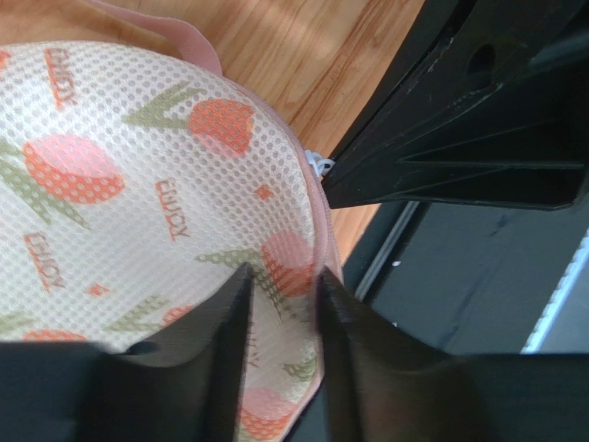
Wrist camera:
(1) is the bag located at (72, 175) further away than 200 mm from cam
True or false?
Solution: False
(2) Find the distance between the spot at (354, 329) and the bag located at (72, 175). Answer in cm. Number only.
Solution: 10.0
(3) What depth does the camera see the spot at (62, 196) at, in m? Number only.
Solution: 0.127
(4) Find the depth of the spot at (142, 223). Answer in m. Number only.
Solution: 0.136
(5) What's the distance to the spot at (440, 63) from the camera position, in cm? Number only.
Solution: 9.4
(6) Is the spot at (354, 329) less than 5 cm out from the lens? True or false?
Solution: False
